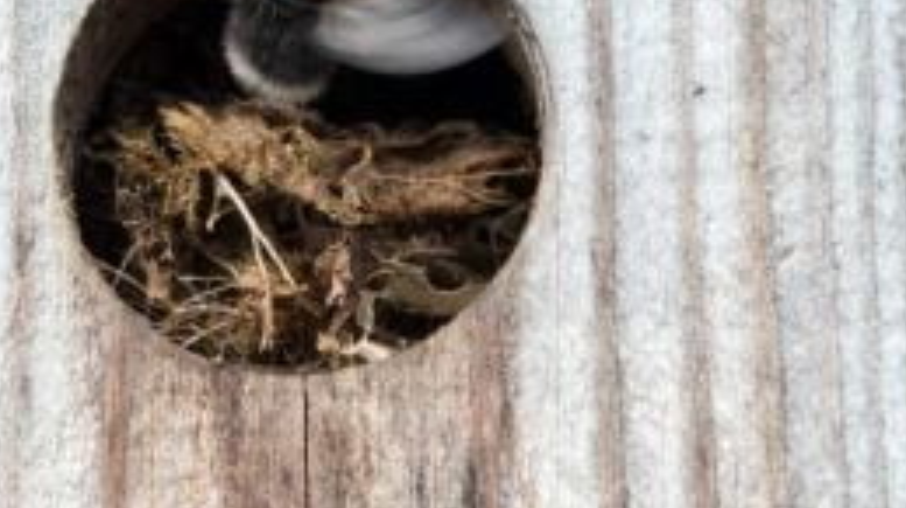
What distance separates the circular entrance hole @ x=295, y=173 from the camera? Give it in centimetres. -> 32.6 cm
